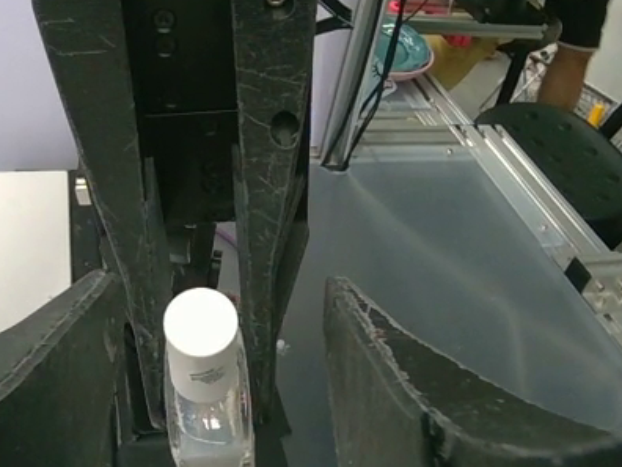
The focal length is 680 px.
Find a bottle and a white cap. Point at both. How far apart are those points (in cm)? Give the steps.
Bottle: at (206, 390), depth ≈ 15.3 cm
White cap: at (198, 316), depth ≈ 14.3 cm
Difference in the image plane ≈ 1.8 cm
Depth difference = 15.3 − 14.3 = 1.0 cm
Distance = √(difference in the image plane² + depth difference²) = √(1.8² + 1.0²) = 2.1 cm
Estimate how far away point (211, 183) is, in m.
0.224
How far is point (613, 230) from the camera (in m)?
1.000
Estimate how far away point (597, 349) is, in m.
0.686
